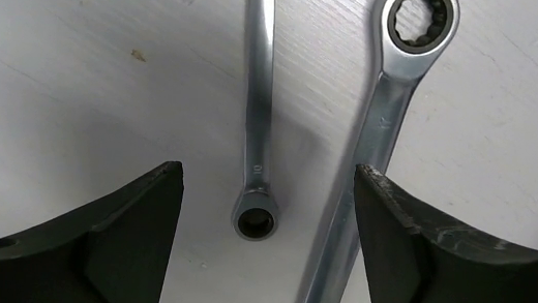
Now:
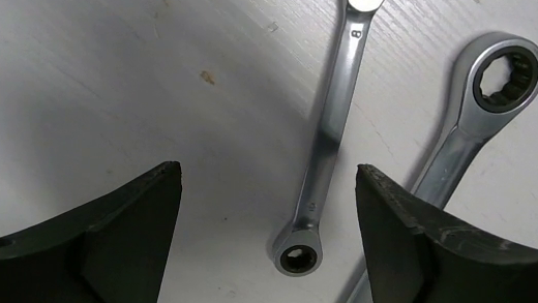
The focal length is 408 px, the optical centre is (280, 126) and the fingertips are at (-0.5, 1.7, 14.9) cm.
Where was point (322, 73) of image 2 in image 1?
[242, 37]
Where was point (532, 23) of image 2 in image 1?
out of view
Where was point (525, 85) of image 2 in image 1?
[442, 23]
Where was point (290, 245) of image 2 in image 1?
[244, 209]
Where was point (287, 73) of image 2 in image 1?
[210, 42]
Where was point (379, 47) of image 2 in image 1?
[292, 5]
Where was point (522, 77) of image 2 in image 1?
[439, 15]
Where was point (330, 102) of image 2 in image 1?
[254, 64]
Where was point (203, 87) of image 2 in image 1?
[135, 65]
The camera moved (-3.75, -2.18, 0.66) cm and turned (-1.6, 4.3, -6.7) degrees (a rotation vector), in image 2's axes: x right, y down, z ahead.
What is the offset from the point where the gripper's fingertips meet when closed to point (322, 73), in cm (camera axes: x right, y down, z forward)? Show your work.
Same point in image 1: (242, 37)
Lens distortion: small
With the camera's turn undone = (242, 37) rotated by (1.6, -4.3, 6.7) degrees = (222, 18)
Parallax in x = 222 − 322 = -100 px
Pixels from centre = 222 − 280 = -58 px
Depth = (focal length × move right − pixels from centre × move ahead) / parallax = (408 × (-3.75) − (-58) × 0.66) / (-100) = (-1530 − (-38.28)) / (-100) = -1491.72 / (-100) = 14.9 cm
Right of the camera = (x − centre x) × depth / focal length = (322 − 280) × 14.9 / 408 = 1.5 cm
Down from the camera = (y − centre y) × depth / focal length = (73 − 126) × 14.9 / 408 = -1.9 cm
Offset = (right, down, depth) − fingertips = (1.5, -1.9, 14.9) − (-0.5, 1.7, 14.9) = (2.0, -3.6, 0.0) cm
Between the fingers? no
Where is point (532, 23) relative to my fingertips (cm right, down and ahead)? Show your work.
Same point in image 1: out of view, so can't triangulate
Depth ≈ 15.3 cm
Right of the camera ≈ 9.6 cm
Down from the camera ≈ -3.9 cm
Offset = (right, down, depth) − fingertips = (9.6, -3.9, 15.3) − (-0.5, 1.7, 14.9) = (10.1, -5.6, 0.4) cm
Between the fingers? no
